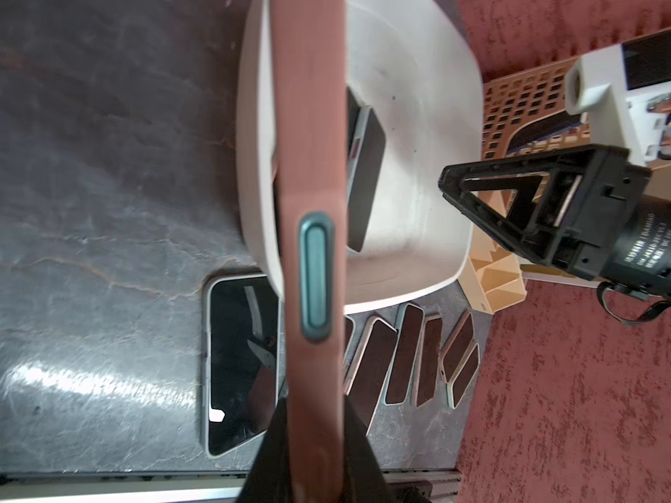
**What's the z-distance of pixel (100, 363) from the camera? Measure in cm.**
18.1 cm

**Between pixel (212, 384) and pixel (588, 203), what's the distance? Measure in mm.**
295 mm

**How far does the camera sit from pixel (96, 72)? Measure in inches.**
6.5 in

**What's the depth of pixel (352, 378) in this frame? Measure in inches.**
14.5 in

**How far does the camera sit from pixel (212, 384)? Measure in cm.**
24.0 cm

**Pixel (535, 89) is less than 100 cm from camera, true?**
yes

